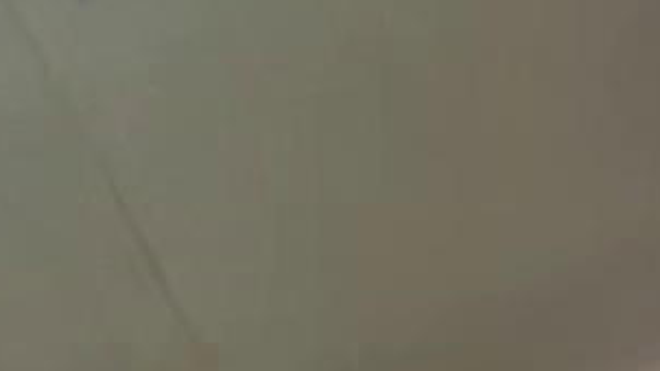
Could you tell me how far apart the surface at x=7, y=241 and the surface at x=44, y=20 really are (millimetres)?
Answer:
179 millimeters
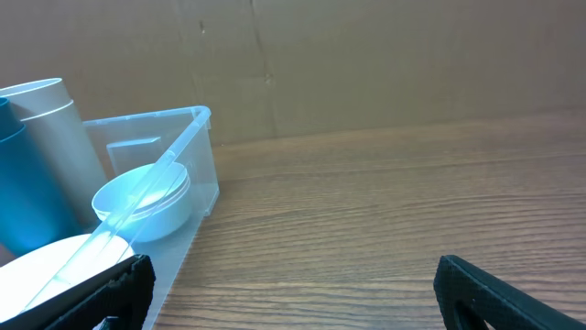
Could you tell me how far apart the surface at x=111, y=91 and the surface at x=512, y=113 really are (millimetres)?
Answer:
808 millimeters
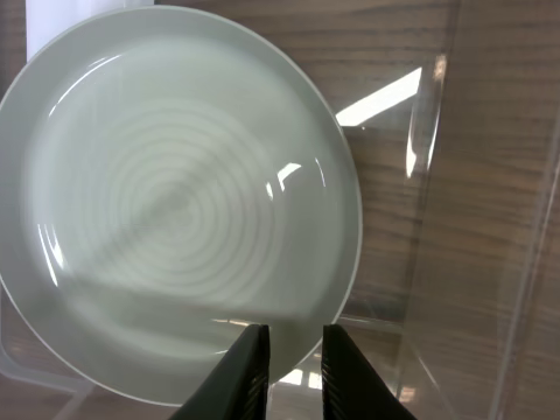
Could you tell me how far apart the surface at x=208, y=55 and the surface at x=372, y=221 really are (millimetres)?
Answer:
111 millimeters
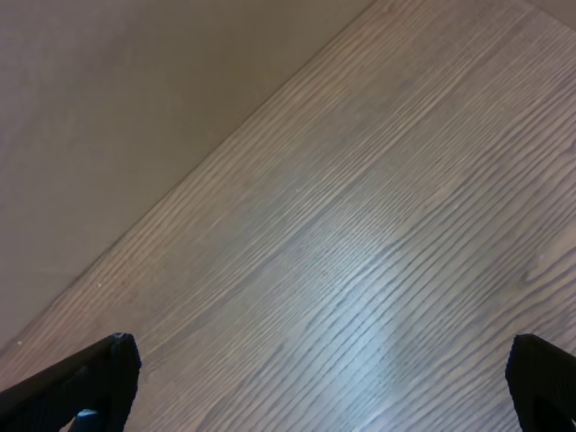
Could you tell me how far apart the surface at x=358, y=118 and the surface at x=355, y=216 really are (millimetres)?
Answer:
127 millimeters
